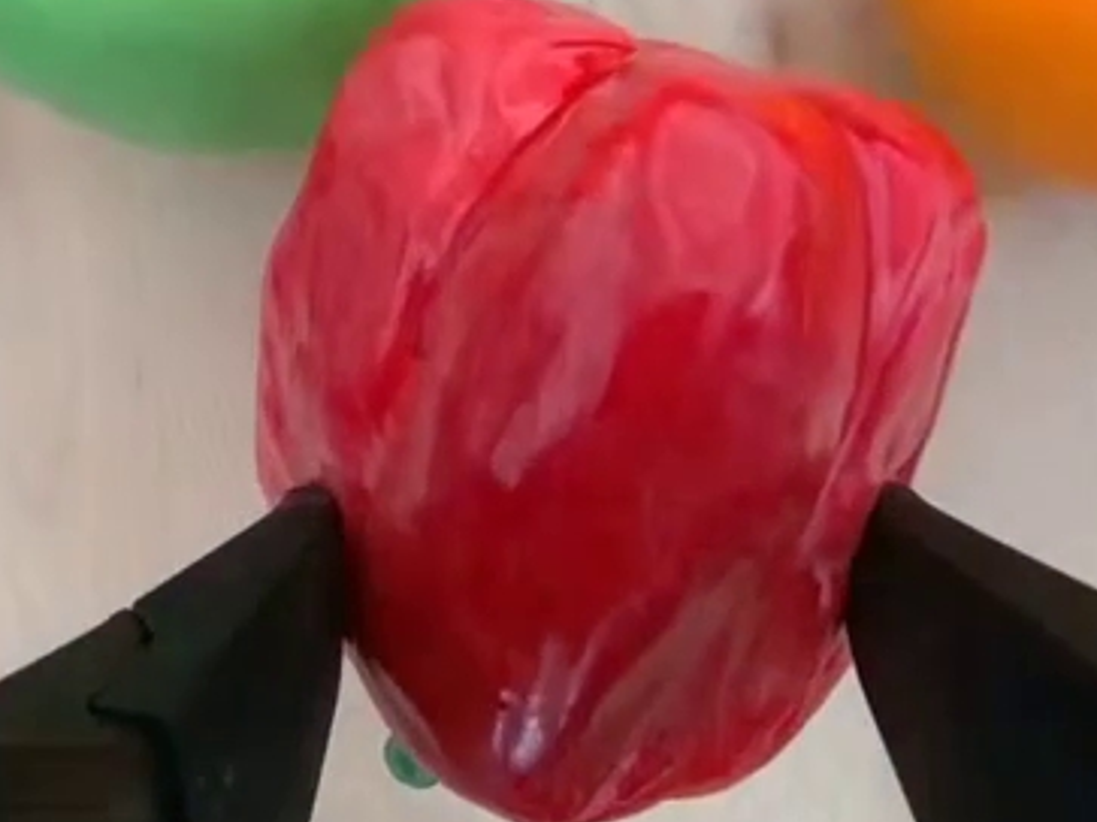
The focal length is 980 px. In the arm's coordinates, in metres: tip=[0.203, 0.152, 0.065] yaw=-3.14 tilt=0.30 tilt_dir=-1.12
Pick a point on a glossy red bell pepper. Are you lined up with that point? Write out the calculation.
Glossy red bell pepper: at (614, 385)
Spot straight below the gripper: (590, 527)
Error right in the picture ≈ 0.003 m
Error up in the picture ≈ 0.018 m
Picture right, in the arm's axes = (cos(yaw), sin(yaw)) = (cos(-3.14), sin(-3.14)) = (-1.000, -0.002)
Picture up, in the arm's axes = (-sin(yaw), cos(yaw)) = (0.002, -1.000)
Move = error right * picture right + error up * picture up = 0.003 * (-1.000, -0.002) + 0.018 * (0.002, -1.000) = (-0.003, -0.018) m
Target = tip + move = (0.203, 0.152) + (-0.003, -0.018) = (0.200, 0.134) m
Distance to move = sqrt((-0.003)^2 + (-0.018)^2) = 0.018 m
Lined up (within 0.02 m)? 0.018 < 0.02, so yes
